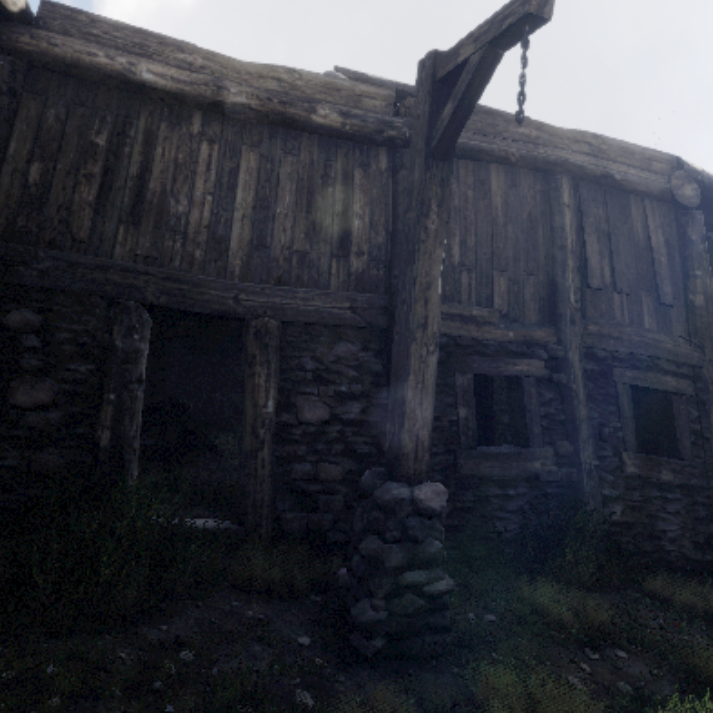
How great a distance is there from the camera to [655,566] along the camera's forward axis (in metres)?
7.72

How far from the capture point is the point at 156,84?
648 centimetres

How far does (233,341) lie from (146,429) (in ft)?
8.46

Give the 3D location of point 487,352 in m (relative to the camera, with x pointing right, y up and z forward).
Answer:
(1.69, 0.08, 7.50)

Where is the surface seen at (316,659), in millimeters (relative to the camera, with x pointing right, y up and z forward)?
(-276, -2092, 4315)

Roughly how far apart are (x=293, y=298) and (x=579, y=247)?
13.9ft

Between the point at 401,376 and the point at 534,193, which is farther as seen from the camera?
the point at 534,193

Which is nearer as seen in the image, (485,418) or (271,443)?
(271,443)

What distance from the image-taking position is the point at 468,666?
13.6ft

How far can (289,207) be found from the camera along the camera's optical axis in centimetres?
690

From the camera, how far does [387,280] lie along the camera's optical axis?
7151 mm

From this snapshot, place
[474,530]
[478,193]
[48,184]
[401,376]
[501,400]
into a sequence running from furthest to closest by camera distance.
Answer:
1. [501,400]
2. [478,193]
3. [474,530]
4. [48,184]
5. [401,376]

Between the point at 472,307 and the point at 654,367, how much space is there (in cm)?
296

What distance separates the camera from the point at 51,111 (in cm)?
614

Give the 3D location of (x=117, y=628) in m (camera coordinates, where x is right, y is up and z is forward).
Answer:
(-1.67, -1.87, 4.29)

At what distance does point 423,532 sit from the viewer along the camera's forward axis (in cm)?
470

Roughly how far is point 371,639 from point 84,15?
705cm

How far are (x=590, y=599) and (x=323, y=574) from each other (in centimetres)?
269

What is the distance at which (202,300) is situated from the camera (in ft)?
21.1

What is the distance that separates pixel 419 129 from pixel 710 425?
6.51 m

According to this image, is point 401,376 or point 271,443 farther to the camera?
point 271,443

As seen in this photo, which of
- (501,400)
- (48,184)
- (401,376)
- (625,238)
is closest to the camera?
(401,376)

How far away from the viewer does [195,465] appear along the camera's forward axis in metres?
9.96
